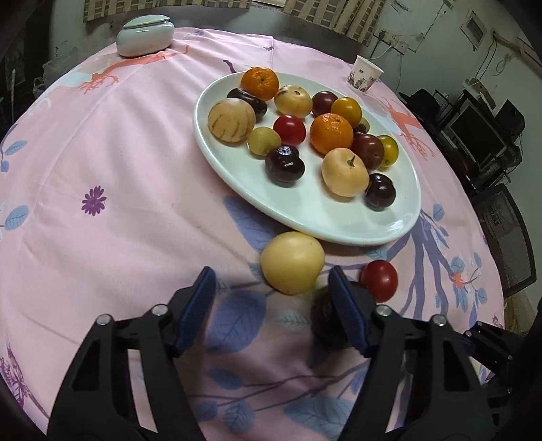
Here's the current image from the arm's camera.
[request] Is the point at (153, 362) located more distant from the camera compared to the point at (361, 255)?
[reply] Nope
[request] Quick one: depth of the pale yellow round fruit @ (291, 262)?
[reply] Close to 0.114m.
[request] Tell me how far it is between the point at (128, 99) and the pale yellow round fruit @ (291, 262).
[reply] Roughly 0.271m.
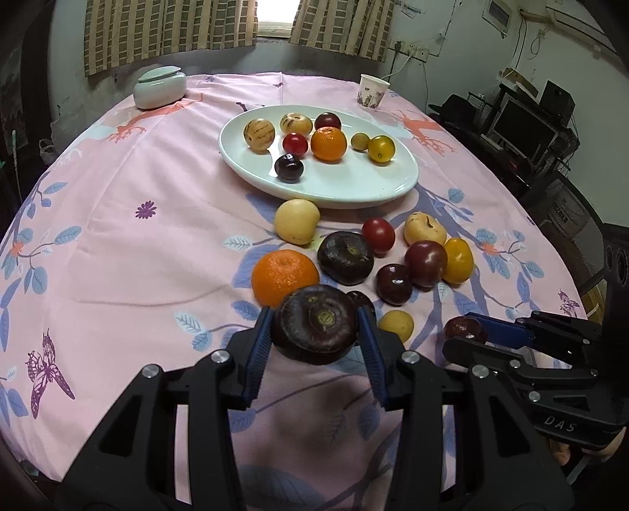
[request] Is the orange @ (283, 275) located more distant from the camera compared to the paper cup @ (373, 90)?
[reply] Nope
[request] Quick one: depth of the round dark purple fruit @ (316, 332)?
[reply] Close to 0.104m.
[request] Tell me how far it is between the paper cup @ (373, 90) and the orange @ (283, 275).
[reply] Roughly 0.518m.
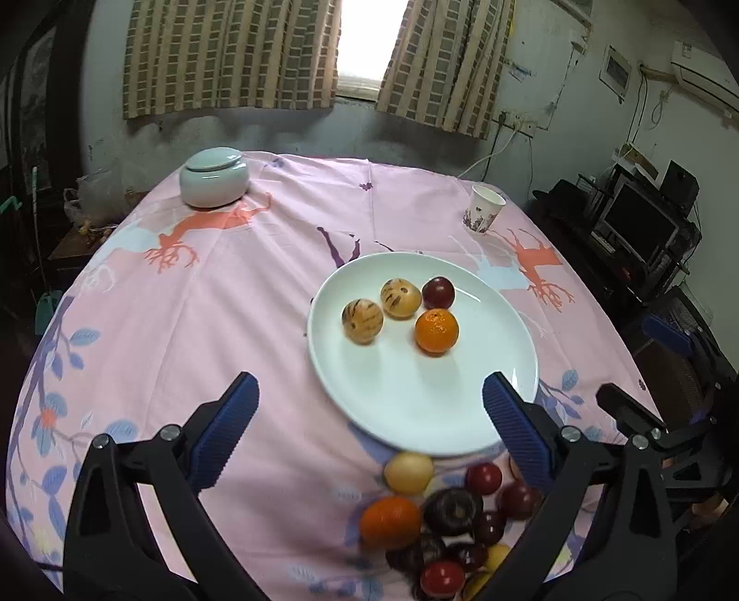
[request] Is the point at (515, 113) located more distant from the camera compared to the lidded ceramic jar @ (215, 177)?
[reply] Yep
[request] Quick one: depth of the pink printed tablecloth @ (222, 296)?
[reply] Close to 0.303m.
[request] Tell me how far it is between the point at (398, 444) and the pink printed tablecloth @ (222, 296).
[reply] Roughly 0.250m.
